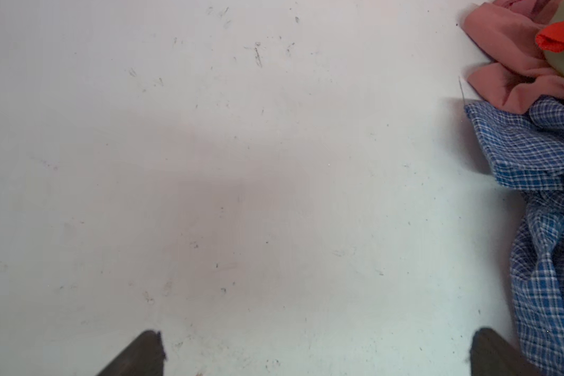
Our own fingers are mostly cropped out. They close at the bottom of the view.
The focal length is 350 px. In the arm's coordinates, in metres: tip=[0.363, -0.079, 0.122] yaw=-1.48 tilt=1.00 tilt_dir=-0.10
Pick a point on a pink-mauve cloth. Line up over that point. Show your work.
Pink-mauve cloth: pixel (505, 25)
Spot straight below the gripper: (251, 360)
Gap right in the picture ≈ 0.206 m
Gap up in the picture ≈ 0.251 m
Picture right, in the arm's axes = (cos(yaw), sin(yaw)) = (cos(-1.48), sin(-1.48)) = (0.091, -0.996)
Picture up, in the arm's axes = (-sin(yaw), cos(yaw)) = (0.996, 0.091)
Move = gap right × picture right + gap up × picture up = 0.206 × (0.091, -0.996) + 0.251 × (0.996, 0.091) = (0.269, -0.182) m
Goal = tip + move = (0.363, -0.079) + (0.269, -0.182) = (0.632, -0.261) m
Length of the move = √(0.269² + (-0.182)²) = 0.325 m
Already lined up (within 0.02 m)? 0.325 ≥ 0.02, so no
